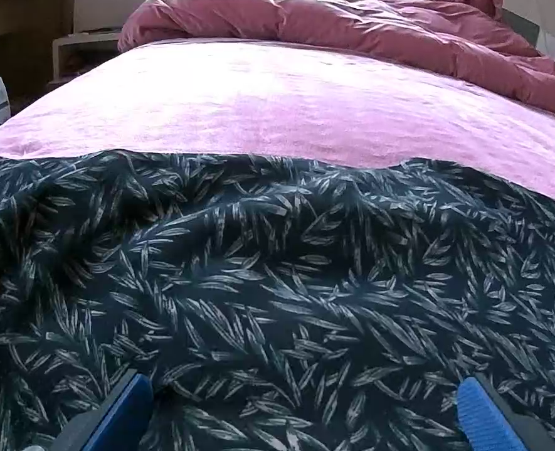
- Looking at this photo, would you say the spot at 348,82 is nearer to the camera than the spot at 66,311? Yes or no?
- No
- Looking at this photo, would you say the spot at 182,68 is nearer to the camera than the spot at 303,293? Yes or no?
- No
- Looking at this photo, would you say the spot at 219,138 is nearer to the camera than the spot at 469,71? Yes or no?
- Yes
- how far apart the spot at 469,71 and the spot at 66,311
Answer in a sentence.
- The spot at 469,71 and the spot at 66,311 are 125.3 centimeters apart.
